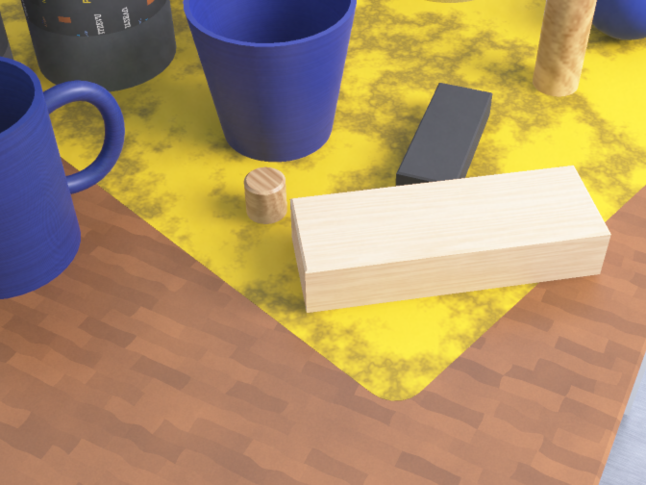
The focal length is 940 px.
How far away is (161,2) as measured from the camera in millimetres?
569

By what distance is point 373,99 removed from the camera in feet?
1.871

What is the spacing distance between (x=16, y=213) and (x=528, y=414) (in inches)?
9.65

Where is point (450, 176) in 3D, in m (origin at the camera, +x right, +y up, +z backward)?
(0.067, 0.034, -0.492)

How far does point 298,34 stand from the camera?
0.545 meters

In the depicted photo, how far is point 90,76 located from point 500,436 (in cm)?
33.0

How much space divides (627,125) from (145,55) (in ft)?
0.953

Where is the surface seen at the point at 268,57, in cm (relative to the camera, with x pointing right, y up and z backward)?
(-2.7, 9.1, -46.6)

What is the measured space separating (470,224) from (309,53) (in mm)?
118

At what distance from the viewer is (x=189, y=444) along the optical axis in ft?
1.310

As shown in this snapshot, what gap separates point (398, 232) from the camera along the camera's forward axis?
17.55 inches

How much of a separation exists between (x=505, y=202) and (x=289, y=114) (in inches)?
4.88

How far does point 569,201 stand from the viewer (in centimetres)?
45.9

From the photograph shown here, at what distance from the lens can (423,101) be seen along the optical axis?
568 mm

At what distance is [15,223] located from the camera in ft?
1.421

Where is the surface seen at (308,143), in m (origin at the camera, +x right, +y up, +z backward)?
(-0.008, 0.055, -0.525)

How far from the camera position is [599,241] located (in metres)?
0.446
